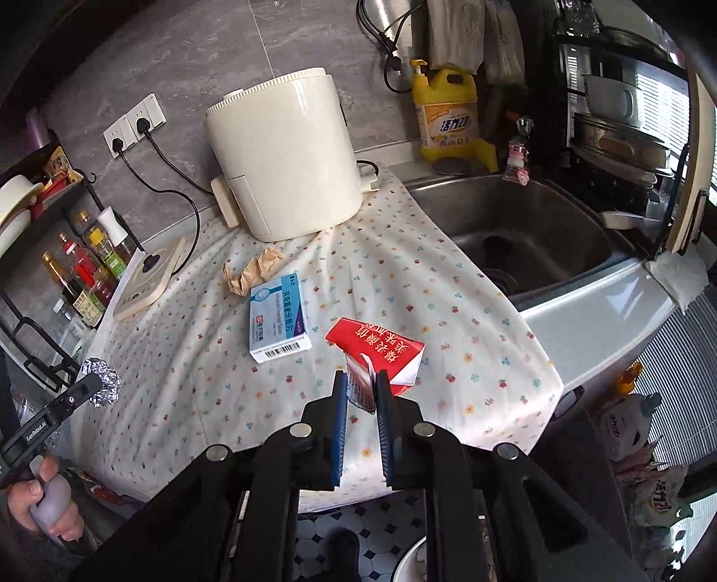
Question: Compare the depth of point (349, 438) and point (417, 515); which is closer to the camera?
Answer: point (349, 438)

Question: In three-dimensional space, how far apart are point (417, 515) and point (522, 298)? I need it in cm. Number only.
Answer: 98.1

Question: Can you tell how far point (309, 186) is from the camera? I need it in cm. Number only.
Answer: 36.5

Question: At what distance from the camera does point (321, 414) appear? I need it in cm. Number only.
Answer: 8.7

